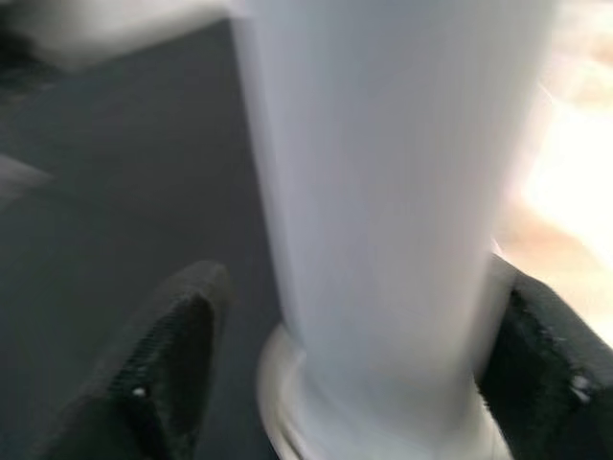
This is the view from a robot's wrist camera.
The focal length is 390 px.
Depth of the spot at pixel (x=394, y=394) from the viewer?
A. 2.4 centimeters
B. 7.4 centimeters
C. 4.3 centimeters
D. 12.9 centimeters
B

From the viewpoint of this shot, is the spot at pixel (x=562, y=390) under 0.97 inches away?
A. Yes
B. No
B

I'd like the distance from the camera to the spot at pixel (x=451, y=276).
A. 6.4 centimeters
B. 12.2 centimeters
A

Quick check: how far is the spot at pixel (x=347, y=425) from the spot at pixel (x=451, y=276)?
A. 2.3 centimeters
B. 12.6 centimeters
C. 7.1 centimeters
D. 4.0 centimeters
D

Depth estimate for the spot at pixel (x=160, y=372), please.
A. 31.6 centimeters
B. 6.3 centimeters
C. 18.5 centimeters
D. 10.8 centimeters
B

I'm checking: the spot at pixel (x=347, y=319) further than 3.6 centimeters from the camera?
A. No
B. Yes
B

